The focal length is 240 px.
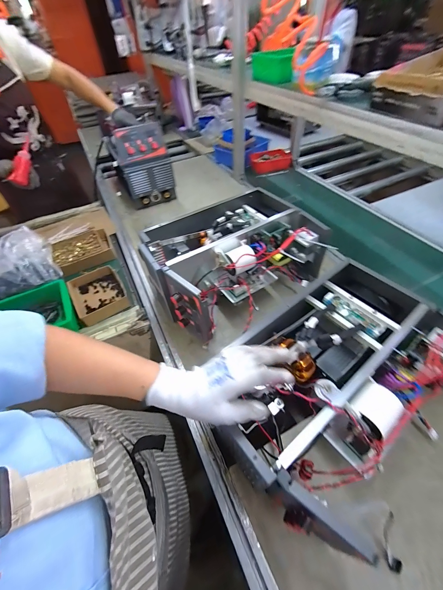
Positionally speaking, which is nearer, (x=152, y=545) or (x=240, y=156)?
(x=152, y=545)

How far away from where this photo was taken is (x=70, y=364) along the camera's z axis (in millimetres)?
293

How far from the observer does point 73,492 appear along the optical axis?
180 mm

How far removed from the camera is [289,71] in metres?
0.855

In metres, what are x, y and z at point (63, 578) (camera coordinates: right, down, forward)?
(-0.105, 0.189, 0.163)

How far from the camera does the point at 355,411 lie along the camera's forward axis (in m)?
0.363

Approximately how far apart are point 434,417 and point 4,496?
0.692m

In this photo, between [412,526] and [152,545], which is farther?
[412,526]

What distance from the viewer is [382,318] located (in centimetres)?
49.9

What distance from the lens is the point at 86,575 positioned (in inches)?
6.83

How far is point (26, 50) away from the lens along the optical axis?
0.900m

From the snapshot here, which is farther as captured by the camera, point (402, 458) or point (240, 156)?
point (240, 156)

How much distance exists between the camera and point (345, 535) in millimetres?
273

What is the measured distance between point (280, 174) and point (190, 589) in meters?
1.723

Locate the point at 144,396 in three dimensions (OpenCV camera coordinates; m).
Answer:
(-0.097, 0.128, 0.308)

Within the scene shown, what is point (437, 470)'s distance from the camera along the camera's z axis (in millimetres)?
454

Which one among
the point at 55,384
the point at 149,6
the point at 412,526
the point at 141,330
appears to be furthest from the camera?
the point at 149,6

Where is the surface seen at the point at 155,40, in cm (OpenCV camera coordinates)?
(-49.9, -192.6, 184.8)

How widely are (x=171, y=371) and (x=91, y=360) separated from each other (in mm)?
100

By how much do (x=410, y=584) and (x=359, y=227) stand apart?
3.313 feet

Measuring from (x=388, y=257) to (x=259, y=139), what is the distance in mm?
1018

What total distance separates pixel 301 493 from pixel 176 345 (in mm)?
441

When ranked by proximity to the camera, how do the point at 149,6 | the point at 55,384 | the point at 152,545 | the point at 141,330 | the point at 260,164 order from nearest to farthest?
the point at 152,545
the point at 55,384
the point at 141,330
the point at 260,164
the point at 149,6
